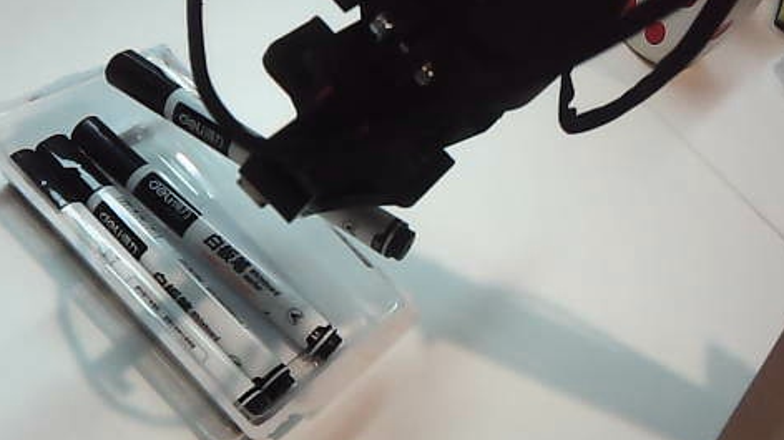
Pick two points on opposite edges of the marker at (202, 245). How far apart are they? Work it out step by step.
Physical size ≈ 14.4 cm
Opposite edges: (73, 131), (328, 356)
Size in pixels = √((328 − 73)² + (356 − 131)²) = 340 px
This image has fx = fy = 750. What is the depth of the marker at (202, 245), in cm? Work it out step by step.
Distance = focal length × physical size ÷ size in pixels = 750 × 14.4 ÷ 340 = 31.8 cm
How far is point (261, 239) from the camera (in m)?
0.347
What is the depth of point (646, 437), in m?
0.384
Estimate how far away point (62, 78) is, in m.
0.345
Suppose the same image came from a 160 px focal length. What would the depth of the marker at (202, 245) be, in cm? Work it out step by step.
Distance = focal length × physical size ÷ size in pixels = 160 × 14.4 ÷ 340 = 6.8 cm
